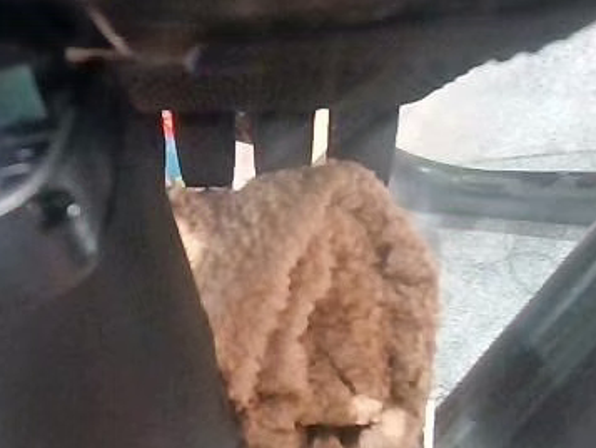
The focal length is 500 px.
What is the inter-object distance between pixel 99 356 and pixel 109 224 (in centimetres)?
1.9

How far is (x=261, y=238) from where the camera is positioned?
0.089 m

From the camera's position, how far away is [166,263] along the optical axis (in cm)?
7.0

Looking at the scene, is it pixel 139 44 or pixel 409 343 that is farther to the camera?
pixel 409 343

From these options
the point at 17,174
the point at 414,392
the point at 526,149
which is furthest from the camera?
the point at 526,149

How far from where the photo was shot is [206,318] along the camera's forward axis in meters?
0.083

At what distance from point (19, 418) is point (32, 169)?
37 millimetres

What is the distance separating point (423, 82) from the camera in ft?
0.225

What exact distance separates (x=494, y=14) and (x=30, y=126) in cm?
5.2

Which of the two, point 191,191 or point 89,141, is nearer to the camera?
point 89,141

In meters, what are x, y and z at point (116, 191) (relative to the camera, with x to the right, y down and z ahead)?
(-0.023, -0.004, 0.061)

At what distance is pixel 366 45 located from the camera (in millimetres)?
60

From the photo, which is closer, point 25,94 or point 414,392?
point 25,94

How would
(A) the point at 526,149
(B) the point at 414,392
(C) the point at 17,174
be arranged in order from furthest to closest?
(A) the point at 526,149
(B) the point at 414,392
(C) the point at 17,174

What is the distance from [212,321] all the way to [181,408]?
1.5 centimetres

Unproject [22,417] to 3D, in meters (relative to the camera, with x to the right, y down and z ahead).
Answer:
(-0.038, 0.027, 0.066)

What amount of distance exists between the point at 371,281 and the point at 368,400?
0.071 feet

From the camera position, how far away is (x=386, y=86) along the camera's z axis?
6.9 cm

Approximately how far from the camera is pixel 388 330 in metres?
0.094

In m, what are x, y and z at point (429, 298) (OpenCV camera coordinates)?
(0.024, 0.013, 0.094)

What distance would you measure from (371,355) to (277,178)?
0.120 ft

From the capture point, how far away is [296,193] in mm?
90

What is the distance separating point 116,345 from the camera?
0.066 m
